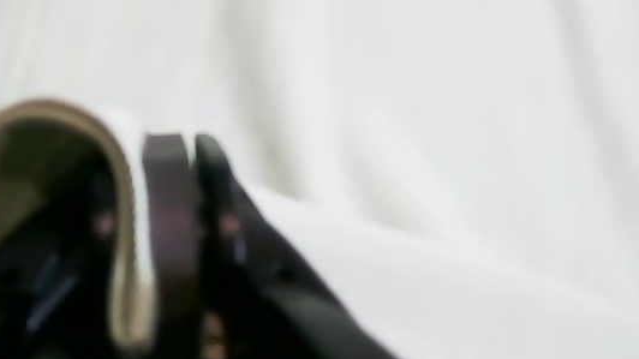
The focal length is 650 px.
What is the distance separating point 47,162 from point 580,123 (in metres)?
0.158

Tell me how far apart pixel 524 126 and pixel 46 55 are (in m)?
0.132

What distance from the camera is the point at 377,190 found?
0.581 ft

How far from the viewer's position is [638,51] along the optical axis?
23.0 centimetres

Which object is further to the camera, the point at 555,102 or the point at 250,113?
the point at 555,102

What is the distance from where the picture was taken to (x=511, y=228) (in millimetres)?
197

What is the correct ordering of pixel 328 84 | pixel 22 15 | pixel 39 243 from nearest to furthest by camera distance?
pixel 39 243 < pixel 22 15 < pixel 328 84

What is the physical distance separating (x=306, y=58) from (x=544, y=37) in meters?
0.078

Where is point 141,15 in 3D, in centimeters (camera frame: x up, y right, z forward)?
(3.9, -4.2, 15.0)

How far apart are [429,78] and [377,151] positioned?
0.086 feet

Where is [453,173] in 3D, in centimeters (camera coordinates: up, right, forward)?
(0.1, 3.4, 18.9)

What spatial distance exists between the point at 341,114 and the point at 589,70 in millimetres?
85

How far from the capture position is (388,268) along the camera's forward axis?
0.177 metres

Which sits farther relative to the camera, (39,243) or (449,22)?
(449,22)

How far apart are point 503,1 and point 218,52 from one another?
90mm

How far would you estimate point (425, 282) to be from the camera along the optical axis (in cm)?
18.2

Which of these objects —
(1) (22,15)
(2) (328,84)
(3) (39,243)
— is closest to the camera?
(3) (39,243)

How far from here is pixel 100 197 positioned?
9.3cm

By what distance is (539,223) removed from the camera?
0.202 metres

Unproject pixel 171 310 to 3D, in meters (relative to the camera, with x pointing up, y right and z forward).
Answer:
(-0.019, -0.022, 0.093)

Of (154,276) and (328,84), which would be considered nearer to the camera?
(154,276)

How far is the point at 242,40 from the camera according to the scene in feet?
0.533

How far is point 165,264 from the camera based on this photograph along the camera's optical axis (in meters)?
0.094
